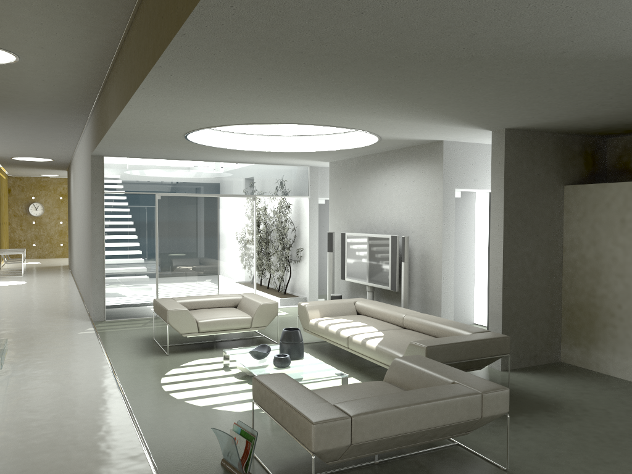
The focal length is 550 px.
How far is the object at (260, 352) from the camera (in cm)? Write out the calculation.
Opposite edges: (253, 357), (269, 346)
Actual span ~ 21.2 cm
Apparent span = sqrt((269 - 253)**2 + (357 - 346)**2) = 19 px
Distance from the camera = focal length * actual span / apparent span = 550 * 21.2 / 19 = 613.7 cm
